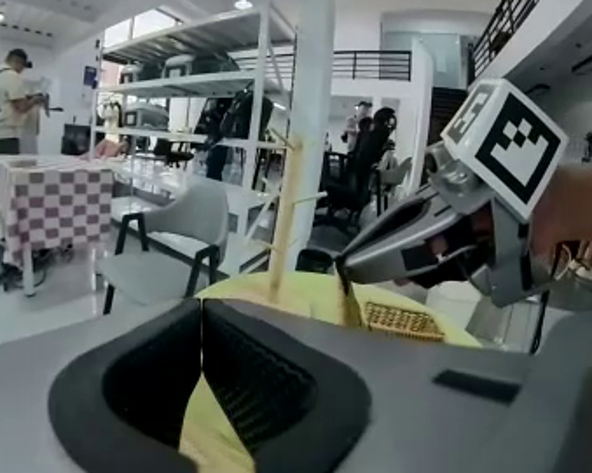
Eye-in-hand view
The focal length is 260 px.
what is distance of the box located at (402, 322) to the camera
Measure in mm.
460
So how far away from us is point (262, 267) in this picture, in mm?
2169
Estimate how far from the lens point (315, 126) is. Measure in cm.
177.0
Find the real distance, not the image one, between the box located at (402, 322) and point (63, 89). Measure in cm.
598.2
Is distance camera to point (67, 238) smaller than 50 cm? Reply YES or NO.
NO.
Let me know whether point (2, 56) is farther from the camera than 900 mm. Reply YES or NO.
YES.
